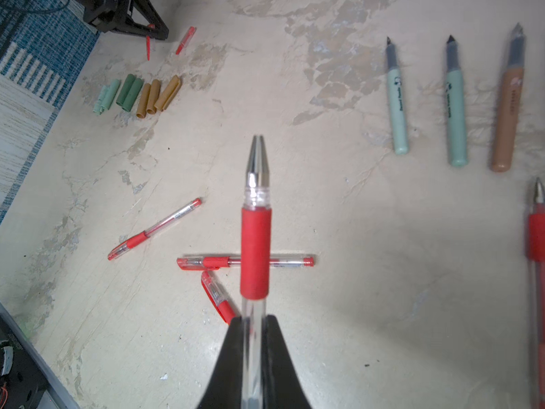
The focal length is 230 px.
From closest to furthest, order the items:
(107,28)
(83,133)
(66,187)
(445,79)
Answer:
1. (445,79)
2. (107,28)
3. (66,187)
4. (83,133)

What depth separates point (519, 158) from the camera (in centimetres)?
18.8

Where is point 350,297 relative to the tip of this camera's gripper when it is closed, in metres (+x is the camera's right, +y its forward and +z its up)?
(0.072, 0.101, -0.021)

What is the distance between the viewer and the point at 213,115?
1.011 feet

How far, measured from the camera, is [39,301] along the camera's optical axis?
0.322 m

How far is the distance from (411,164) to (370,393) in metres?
0.171

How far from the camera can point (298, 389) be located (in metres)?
0.062

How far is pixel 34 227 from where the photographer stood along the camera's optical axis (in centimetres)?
38.2

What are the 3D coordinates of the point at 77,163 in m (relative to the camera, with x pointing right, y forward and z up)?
(-0.359, 0.392, 0.071)

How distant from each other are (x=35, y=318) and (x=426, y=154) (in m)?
0.535

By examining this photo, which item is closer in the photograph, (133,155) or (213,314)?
(213,314)

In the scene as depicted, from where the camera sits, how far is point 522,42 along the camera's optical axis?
207mm

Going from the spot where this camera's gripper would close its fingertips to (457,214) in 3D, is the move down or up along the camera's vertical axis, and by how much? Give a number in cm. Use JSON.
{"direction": "up", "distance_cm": 4.2}

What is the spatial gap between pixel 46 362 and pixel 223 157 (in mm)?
348

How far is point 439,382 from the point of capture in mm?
166

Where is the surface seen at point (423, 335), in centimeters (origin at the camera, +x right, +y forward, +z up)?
(10.6, 17.5, -8.7)

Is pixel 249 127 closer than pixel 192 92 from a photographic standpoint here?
Yes

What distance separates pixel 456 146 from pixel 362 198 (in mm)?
78

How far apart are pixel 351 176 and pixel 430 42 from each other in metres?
0.147

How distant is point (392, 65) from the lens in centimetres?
23.3

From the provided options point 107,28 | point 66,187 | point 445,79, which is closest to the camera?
point 445,79

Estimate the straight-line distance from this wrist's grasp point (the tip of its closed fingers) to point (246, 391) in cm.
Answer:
1.9

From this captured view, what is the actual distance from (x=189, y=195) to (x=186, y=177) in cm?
2.7

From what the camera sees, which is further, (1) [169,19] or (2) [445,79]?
(1) [169,19]

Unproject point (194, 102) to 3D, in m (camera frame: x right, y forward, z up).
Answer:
(-0.116, 0.329, 0.141)

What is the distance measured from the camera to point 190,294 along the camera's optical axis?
24.3 cm

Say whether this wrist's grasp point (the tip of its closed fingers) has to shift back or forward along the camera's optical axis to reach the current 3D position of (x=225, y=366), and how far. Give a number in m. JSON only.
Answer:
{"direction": "back", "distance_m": 0.027}
